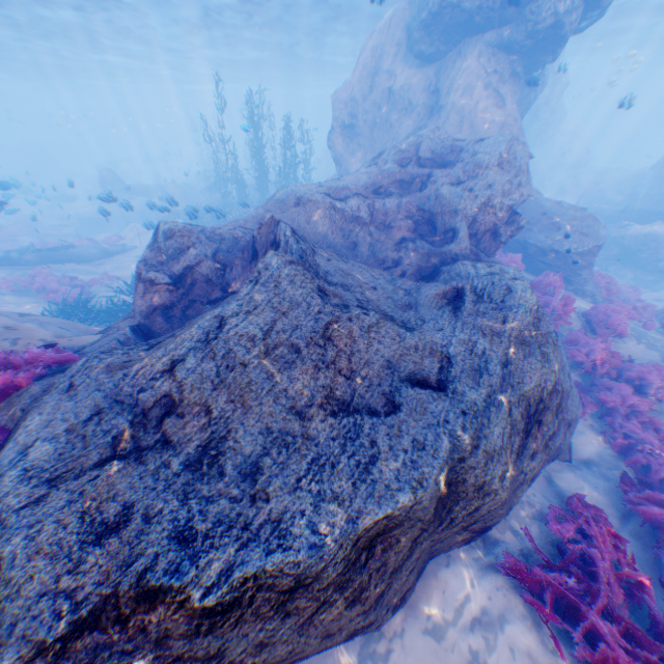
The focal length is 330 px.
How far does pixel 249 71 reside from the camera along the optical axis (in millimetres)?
42250

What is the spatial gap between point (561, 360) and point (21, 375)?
8024mm

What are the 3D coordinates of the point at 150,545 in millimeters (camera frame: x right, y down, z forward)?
(-1361, 1603, 2496)

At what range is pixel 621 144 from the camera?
49.6 metres

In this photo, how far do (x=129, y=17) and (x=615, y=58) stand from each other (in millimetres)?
36182

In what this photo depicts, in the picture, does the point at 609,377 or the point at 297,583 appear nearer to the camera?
the point at 297,583

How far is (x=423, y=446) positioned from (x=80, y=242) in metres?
23.0

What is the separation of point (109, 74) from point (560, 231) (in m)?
54.3

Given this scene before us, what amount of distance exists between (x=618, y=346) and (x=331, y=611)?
34.2 feet

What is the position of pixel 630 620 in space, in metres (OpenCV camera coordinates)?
(3.41, 3.31, 3.80)

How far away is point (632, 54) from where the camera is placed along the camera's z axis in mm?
22516

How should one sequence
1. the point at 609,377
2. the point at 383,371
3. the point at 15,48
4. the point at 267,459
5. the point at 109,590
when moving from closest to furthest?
1. the point at 109,590
2. the point at 267,459
3. the point at 383,371
4. the point at 609,377
5. the point at 15,48

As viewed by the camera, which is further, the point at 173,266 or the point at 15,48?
the point at 15,48

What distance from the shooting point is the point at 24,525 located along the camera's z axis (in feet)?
8.24

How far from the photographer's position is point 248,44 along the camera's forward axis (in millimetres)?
29969

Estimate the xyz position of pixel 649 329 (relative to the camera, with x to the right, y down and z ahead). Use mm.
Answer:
(9720, -79, 10148)

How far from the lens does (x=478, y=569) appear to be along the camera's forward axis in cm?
427

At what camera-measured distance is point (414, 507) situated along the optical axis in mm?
2943

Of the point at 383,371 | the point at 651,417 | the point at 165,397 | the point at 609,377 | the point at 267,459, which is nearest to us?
the point at 267,459

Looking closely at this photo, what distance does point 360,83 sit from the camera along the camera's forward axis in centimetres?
1708

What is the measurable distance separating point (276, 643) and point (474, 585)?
2672mm

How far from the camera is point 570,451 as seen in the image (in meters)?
6.88

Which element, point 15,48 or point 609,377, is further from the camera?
point 15,48
